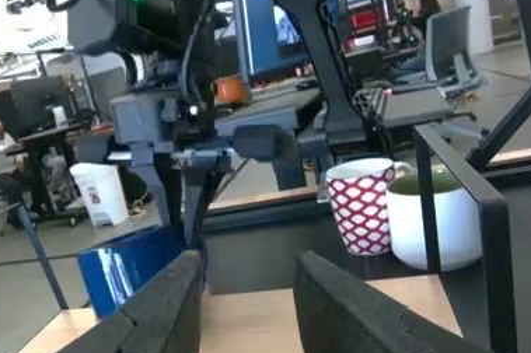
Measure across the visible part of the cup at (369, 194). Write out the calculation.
Actual span ≈ 12.3 cm
Endpoints: (369, 158), (369, 254)
Span in pixels = 254 - 158 = 96 px
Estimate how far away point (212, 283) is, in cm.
60.0
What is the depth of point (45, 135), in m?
4.142
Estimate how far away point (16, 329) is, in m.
2.499
